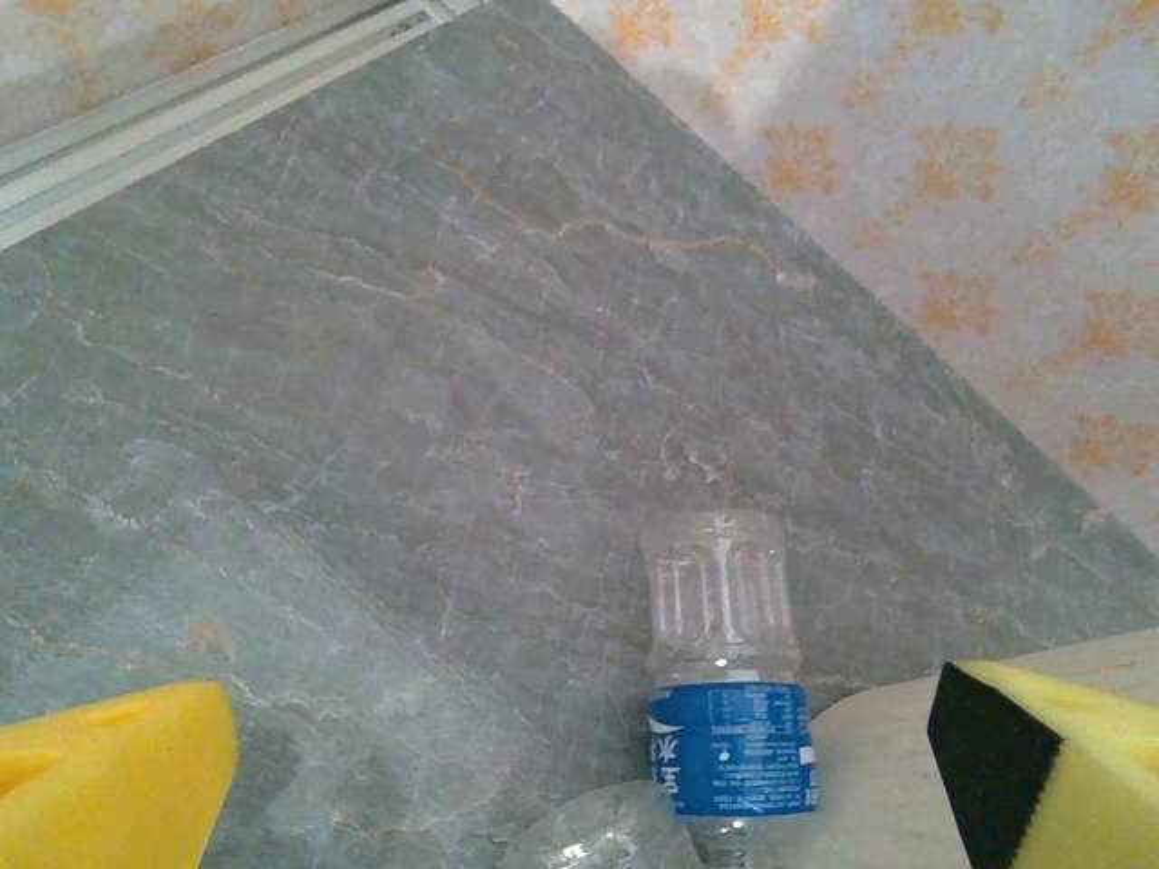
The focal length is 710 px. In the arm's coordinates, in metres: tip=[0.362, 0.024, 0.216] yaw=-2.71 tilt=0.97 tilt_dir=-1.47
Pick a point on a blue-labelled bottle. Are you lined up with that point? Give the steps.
Blue-labelled bottle: pixel (727, 697)
Where the gripper would land if it went straight down: (348, 747)
Gap right in the picture ≈ 0.129 m
Gap up in the picture ≈ 0.017 m
Picture right, in the arm's axes = (cos(yaw), sin(yaw)) = (cos(-2.71), sin(-2.71)) = (-0.908, -0.418)
Picture up, in the arm's axes = (-sin(yaw), cos(yaw)) = (0.418, -0.908)
Move = gap right × picture right + gap up × picture up = 0.129 × (-0.908, -0.418) + 0.017 × (0.418, -0.908) = (-0.110, -0.069) m
Target = tip + move = (0.362, 0.024) + (-0.110, -0.069) = (0.252, -0.045) m
Length of the move = √((-0.110)² + (-0.069)²) = 0.130 m
Lined up (within 0.02 m)? 0.130 ≥ 0.02, so no
